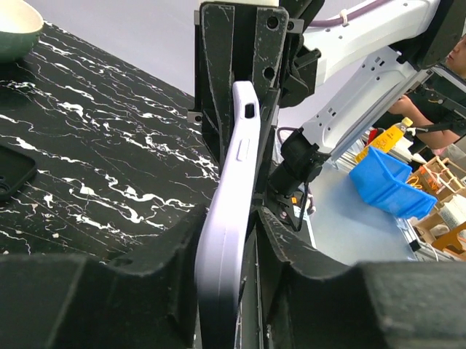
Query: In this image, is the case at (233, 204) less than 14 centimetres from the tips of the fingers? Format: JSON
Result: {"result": true}
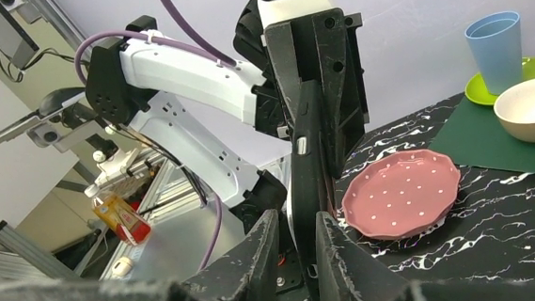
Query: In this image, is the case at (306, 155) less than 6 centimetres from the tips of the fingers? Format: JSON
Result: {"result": true}
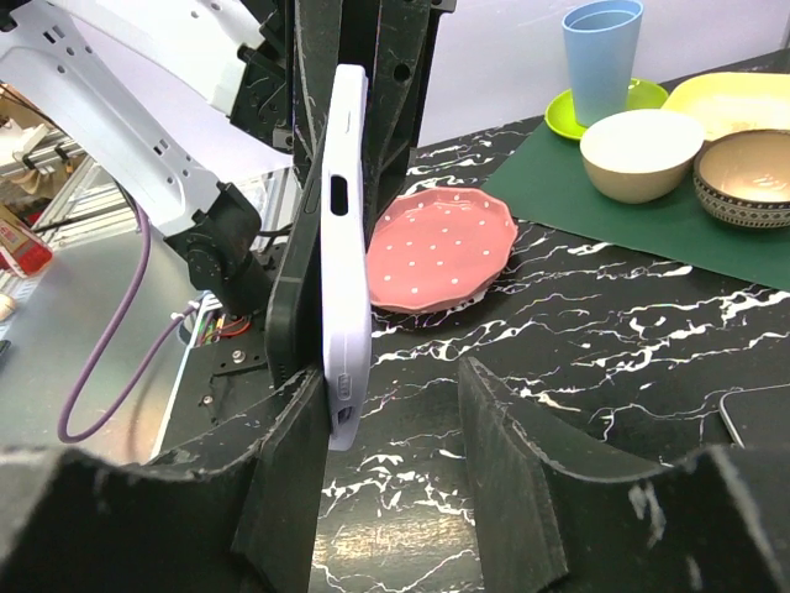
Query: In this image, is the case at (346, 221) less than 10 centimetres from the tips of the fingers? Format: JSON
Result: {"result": true}
